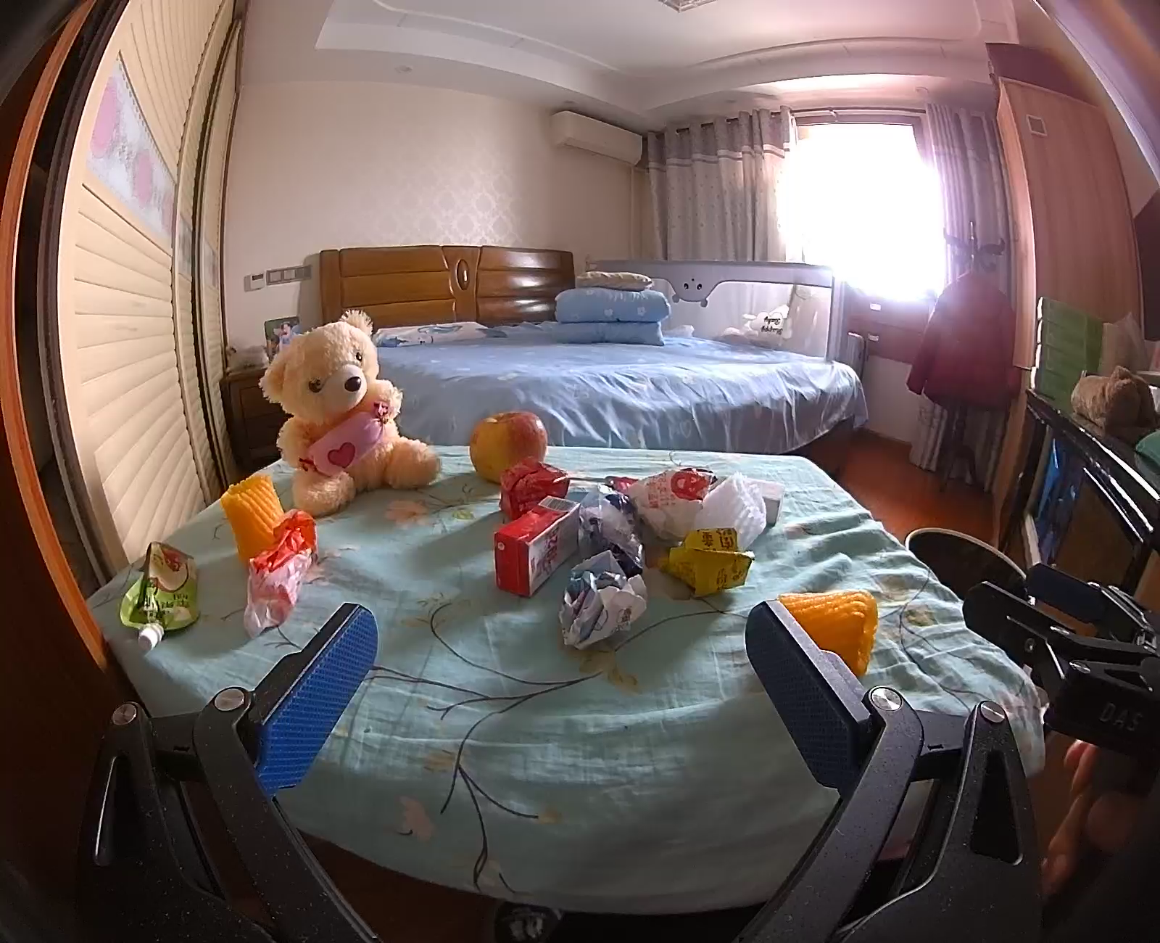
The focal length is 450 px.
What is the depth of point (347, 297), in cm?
217.2
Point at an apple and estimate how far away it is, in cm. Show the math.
Position in the image: (509, 437)
Edges: (471, 461), (543, 424)
Span in the image = √((543 - 471)² + (461 - 424)²) = 81 px
Real span ≈ 9.6 cm
Distance from the camera = focal length × real span / span in the image = 450 × 9.6 / 81 = 53.3 cm
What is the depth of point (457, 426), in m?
0.798
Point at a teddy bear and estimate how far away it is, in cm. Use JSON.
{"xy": [340, 437], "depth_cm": 43.9}
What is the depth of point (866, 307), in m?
2.177
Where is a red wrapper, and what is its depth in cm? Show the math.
Position in the image: (529, 479)
Edges: (500, 497), (561, 470)
Span in the image = √((561 - 500)² + (497 - 470)²) = 67 px
Real span ≈ 6.5 cm
Distance from the camera = focal length × real span / span in the image = 450 × 6.5 / 67 = 43.7 cm
